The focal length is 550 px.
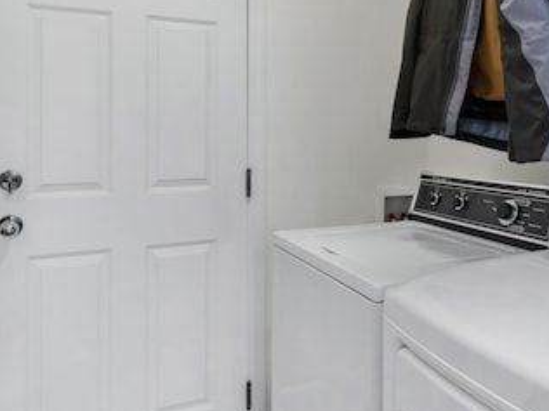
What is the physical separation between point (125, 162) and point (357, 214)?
36.3 inches

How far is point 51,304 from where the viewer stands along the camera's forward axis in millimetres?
1971

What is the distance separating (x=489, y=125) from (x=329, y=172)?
3.04ft

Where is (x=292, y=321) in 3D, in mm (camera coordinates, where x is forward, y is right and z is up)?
(1576, 59, -313)

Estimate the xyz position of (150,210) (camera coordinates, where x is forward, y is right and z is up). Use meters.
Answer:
(2.02, -0.42, -0.01)

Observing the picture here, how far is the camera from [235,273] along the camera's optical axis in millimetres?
2146

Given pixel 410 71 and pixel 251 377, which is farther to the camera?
pixel 251 377

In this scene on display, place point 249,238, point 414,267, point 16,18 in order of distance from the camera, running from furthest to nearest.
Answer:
point 249,238, point 16,18, point 414,267

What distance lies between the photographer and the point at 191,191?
2.06 metres

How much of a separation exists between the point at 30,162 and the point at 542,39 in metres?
1.58

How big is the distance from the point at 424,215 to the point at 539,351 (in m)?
1.10

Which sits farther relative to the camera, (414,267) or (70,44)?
(70,44)

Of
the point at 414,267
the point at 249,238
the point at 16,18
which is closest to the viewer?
the point at 414,267

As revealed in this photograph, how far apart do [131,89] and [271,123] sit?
0.52m

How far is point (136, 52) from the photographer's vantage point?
193cm

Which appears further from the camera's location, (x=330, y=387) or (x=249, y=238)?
(x=249, y=238)

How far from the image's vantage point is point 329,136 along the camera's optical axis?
220 centimetres

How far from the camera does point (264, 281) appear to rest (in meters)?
2.17

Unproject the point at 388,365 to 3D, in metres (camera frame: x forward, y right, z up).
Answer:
(1.07, 0.22, -0.30)

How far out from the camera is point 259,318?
7.16 ft

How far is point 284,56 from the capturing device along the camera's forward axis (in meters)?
2.09

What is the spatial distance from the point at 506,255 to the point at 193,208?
1.15m

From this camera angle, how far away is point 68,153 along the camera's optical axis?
6.29ft
